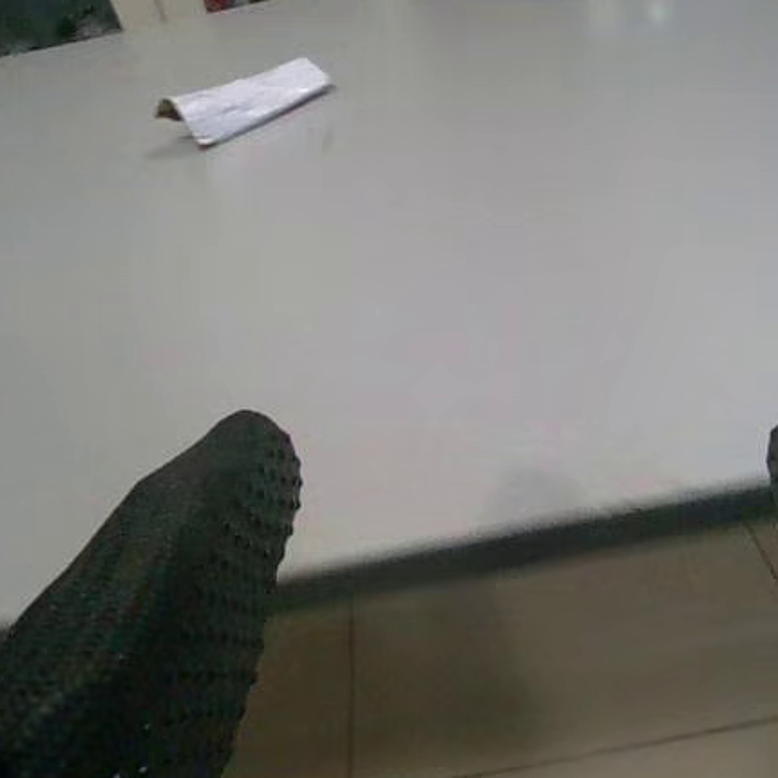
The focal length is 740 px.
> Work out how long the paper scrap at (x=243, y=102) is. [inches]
3.7 inches, roughly.
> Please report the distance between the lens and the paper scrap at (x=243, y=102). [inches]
Roughly 17.0 inches from the viewpoint.
